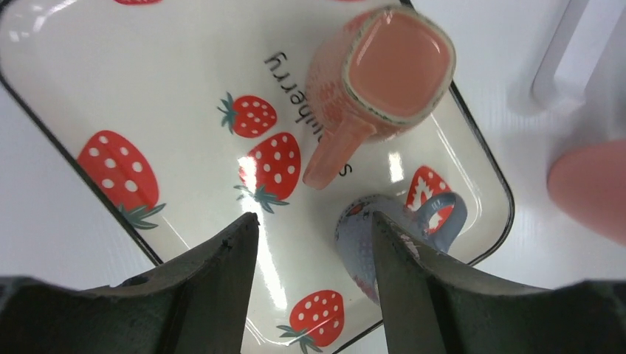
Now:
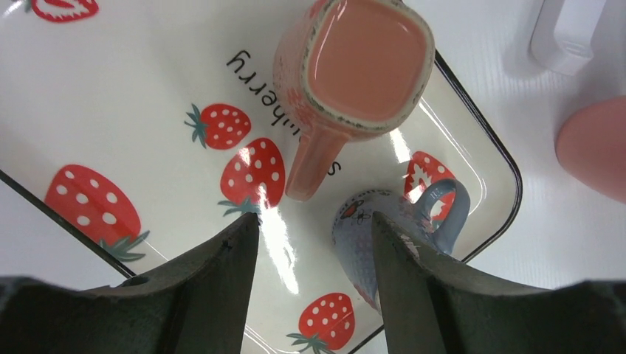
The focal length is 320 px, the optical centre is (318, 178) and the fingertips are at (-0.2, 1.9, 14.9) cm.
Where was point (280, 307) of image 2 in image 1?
[275, 298]
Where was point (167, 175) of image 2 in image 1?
[192, 154]
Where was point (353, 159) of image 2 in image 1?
[364, 164]
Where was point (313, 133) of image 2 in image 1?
[341, 123]
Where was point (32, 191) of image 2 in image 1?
[67, 147]
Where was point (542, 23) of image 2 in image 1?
[544, 69]
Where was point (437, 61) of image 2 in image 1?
[450, 86]
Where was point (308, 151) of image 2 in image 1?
[331, 141]
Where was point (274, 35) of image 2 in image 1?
[312, 43]
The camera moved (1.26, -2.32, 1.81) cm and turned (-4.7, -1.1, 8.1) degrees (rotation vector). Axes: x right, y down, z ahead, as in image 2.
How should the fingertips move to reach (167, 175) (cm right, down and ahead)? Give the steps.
Match in image 1: (192, 154)
Lens distortion: small
Without the rotation = (192, 154) rotated by (4.7, 1.1, -8.1) degrees = (194, 145)
Shift in y = 145 - 175 = -30 px
Pixels from centre = 145 - 178 = -33 px
Depth = (focal length × move down - pixels from centre × move ahead) / shift = (320 × (-2.32) - (-33) × 1.81) / (-30) = (-742.4 - (-59.73)) / (-30) = -682.67 / (-30) = 22.8 cm
Right of the camera = (x - centre x) × depth / focal length = (167 - 318) × 22.8 / 320 = -10.8 cm
Down from the camera = (y - centre y) × depth / focal length = (175 - 178) × 22.8 / 320 = -0.2 cm
Offset = (right, down, depth) - fingertips = (-10.8, -0.2, 22.8) - (-0.2, 1.9, 14.9) = (-10.6, -2.1, 7.9) cm
If I closed now, would that point be between the fingertips? no
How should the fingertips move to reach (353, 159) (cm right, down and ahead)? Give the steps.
Match in image 1: (364, 164)
Lens distortion: small
Without the rotation = (364, 164) rotated by (4.7, 1.1, -8.1) degrees = (366, 131)
Shift in y = 131 - 159 = -28 px
Pixels from centre = 131 - 178 = -47 px
Depth = (focal length × move down - pixels from centre × move ahead) / shift = (320 × (-2.32) - (-47) × 1.81) / (-28) = (-742.4 - (-85.07)) / (-28) = -657.33 / (-28) = 23.5 cm
Right of the camera = (x - centre x) × depth / focal length = (353 - 318) × 23.5 / 320 = 2.6 cm
Down from the camera = (y - centre y) × depth / focal length = (159 - 178) × 23.5 / 320 = -1.4 cm
Offset = (right, down, depth) - fingertips = (2.6, -1.4, 23.5) - (-0.2, 1.9, 14.9) = (2.8, -3.3, 8.6) cm
If I closed now, would that point be between the fingertips? no
